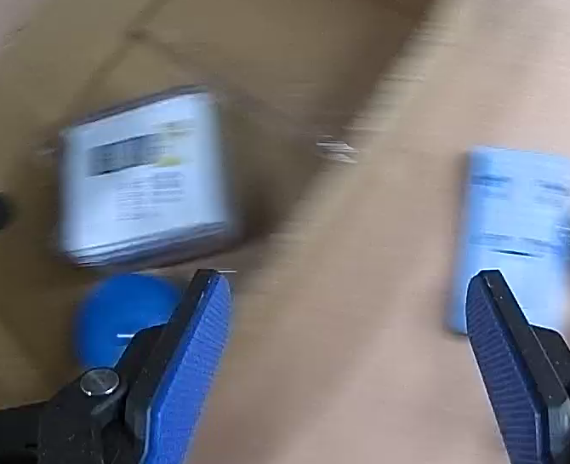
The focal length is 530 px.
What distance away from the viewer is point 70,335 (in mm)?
228

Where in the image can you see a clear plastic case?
(149, 185)

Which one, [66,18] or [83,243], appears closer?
[83,243]

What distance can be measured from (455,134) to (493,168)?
2.5 cm

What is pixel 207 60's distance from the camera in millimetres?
251

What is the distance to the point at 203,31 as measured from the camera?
257 millimetres

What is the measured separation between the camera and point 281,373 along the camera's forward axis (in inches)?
8.20

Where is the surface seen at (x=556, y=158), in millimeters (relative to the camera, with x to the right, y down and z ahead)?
(112, -28, 196)

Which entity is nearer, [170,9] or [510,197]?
[510,197]

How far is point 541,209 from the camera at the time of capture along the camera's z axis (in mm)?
193

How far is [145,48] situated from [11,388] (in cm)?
18.5

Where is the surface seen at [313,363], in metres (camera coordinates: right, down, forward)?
(0.010, 0.053, 0.206)

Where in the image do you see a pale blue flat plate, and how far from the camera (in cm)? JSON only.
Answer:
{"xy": [515, 227], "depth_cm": 19.5}

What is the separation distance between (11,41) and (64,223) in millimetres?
91

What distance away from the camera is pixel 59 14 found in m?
0.226

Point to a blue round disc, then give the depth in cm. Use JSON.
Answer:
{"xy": [119, 321], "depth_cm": 20.7}

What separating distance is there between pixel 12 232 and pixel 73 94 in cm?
8.1

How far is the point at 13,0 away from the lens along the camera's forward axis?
31.9 centimetres

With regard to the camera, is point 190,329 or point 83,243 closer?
point 190,329

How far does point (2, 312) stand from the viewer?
0.240 metres
